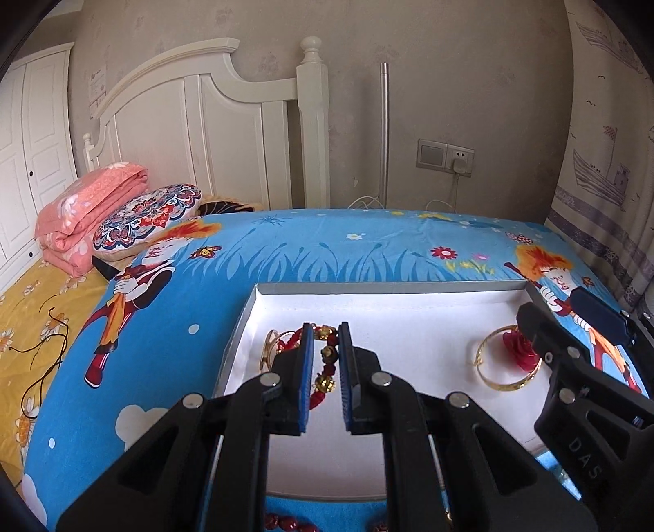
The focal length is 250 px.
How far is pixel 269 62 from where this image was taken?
1.920 ft

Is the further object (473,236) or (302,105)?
(302,105)

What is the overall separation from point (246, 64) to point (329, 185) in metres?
0.521

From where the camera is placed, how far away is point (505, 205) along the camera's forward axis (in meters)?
0.649

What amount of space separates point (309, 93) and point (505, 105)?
0.578m

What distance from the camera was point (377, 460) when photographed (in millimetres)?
126

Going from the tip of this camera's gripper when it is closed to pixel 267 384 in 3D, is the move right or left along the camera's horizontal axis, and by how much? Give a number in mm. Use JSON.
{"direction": "left", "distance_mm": 17}

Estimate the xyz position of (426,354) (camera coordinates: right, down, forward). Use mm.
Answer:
(84, 70, 190)

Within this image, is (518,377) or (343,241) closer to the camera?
(518,377)

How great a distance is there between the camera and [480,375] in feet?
0.528

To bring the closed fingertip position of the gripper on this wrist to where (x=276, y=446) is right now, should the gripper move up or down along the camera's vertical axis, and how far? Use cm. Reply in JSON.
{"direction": "down", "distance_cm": 8.2}

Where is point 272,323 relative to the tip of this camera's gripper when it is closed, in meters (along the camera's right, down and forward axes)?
(-0.048, 0.013, 0.086)

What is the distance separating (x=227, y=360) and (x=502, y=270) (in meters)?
0.343

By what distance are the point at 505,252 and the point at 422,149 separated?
45.8 cm

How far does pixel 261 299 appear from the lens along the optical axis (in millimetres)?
228

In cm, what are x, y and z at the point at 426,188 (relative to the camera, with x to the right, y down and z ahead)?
(31.0, -24.9, 70.5)

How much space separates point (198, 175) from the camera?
83.0 centimetres

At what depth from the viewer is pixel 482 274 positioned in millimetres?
280

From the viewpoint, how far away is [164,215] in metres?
0.529

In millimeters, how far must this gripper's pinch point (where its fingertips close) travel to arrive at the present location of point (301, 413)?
68

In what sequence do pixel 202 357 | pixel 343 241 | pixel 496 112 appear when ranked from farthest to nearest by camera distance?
pixel 496 112 → pixel 343 241 → pixel 202 357

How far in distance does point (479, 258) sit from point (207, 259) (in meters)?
0.380

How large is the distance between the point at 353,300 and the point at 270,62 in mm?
795

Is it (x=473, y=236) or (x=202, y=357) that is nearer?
(x=202, y=357)

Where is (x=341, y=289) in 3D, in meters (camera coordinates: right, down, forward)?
(0.014, 0.018, 0.227)

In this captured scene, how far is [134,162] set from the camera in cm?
86.3

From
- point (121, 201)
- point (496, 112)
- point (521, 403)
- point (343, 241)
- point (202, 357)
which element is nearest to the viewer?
point (521, 403)
